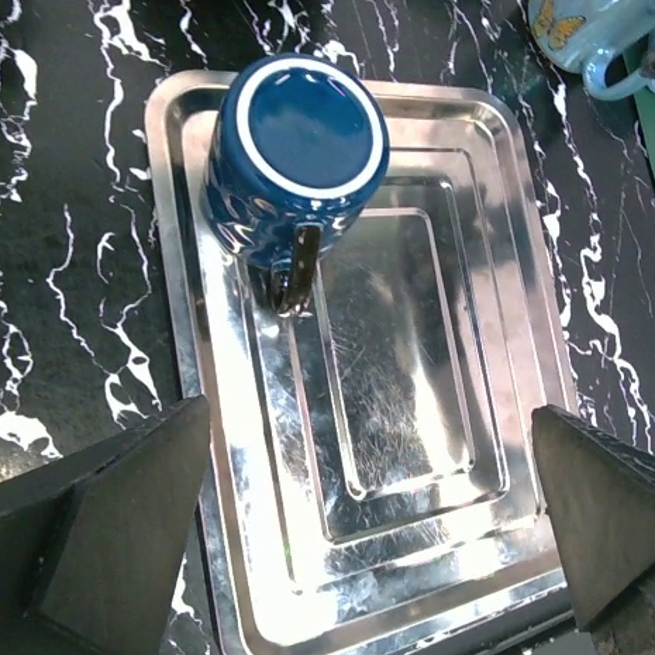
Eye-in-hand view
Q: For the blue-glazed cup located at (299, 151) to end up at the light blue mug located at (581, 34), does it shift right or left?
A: right
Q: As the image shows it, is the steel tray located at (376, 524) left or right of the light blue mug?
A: left
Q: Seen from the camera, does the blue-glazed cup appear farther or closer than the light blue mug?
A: closer
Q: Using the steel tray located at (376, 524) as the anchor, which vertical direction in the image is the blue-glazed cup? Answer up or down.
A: up
